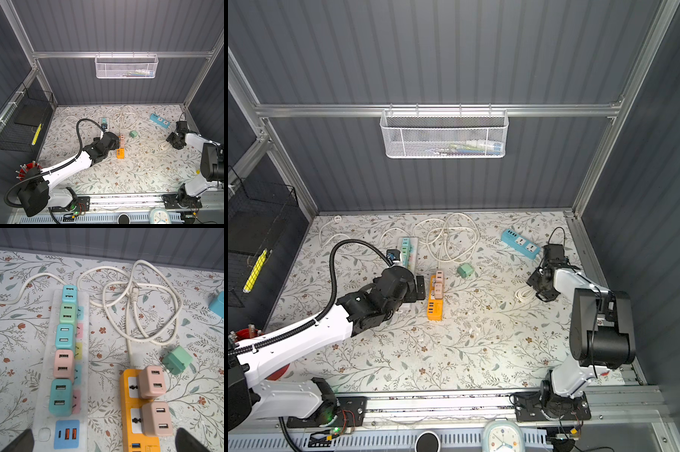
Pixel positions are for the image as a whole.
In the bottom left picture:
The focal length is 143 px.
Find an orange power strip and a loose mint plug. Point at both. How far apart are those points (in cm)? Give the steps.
Orange power strip: at (125, 400), depth: about 23.5 cm
Loose mint plug: at (176, 360), depth: about 28.4 cm
Offset across the image: about 12.4 cm
Depth offset = 28.4 - 23.5 = 4.9 cm
Straight-line distance = sqrt(offset across the image^2 + depth offset^2) = sqrt(12.4^2 + 4.9^2) = 13.3 cm
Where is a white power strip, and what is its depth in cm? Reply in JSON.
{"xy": [41, 382], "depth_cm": 22.9}
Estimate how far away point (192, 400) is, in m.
0.280
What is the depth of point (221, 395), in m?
0.293
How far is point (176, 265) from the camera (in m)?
0.503
